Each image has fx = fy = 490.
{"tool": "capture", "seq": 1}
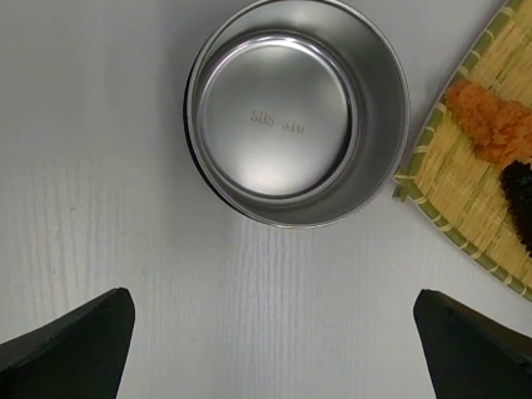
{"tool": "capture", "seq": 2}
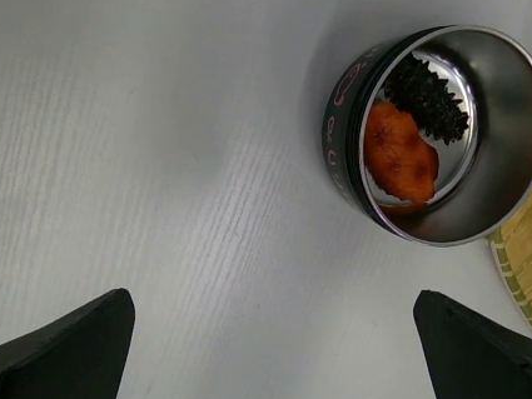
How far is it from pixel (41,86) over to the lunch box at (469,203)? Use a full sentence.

Pixel (41,86) and the lunch box at (469,203) sit about 10 in from each other.

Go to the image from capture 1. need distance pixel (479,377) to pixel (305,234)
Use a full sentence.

The actual distance between pixel (479,377) and pixel (305,234) is close to 9 in.

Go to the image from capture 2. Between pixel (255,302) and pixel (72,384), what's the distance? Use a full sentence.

Taking depth into account, pixel (255,302) and pixel (72,384) are 9 in apart.

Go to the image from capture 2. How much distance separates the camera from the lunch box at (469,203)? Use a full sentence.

As far as I can tell, the lunch box at (469,203) is 12 in from the camera.

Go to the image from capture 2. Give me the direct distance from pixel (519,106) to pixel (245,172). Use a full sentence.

The estimated distance from pixel (245,172) to pixel (519,106) is 6 in.

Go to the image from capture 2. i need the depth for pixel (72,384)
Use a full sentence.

The estimated depth of pixel (72,384) from the camera is 4 in.

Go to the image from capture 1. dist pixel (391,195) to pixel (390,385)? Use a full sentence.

Measured in 3D, the distance from pixel (391,195) to pixel (390,385) is 5 in.

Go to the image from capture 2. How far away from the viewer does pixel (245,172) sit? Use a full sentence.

The range from the camera to pixel (245,172) is 12 in.

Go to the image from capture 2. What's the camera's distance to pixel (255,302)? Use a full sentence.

Pixel (255,302) has a depth from the camera of 13 in.

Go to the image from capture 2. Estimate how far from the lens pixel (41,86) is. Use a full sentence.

From where the picture was taken, pixel (41,86) is about 10 in away.

